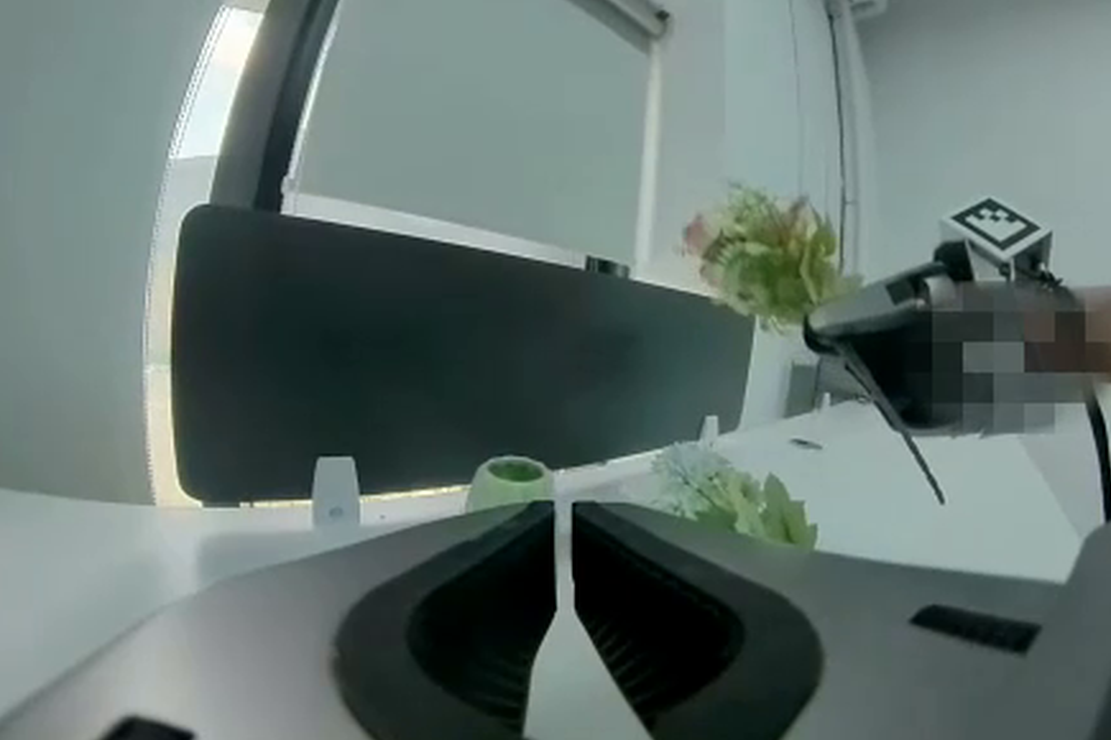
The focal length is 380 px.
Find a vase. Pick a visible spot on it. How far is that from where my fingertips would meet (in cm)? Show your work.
Where the fingertips would meet: at (589, 494), depth ≈ 11.0 cm
Vase: at (504, 483), depth ≈ 16.5 cm
Forward = object depth - fingertip depth = 16.5 - 11.0 = 5.5 cm
Right of the fingertips ≈ -3.5 cm
Down from the fingertips ≈ 2.2 cm
Total distance = √(forward² + right² + down²) = √(5.5² + (-3.5)² + 2.2²) = 6.9 cm
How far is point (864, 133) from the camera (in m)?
1.376
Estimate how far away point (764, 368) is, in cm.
93.9
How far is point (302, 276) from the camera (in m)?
0.265
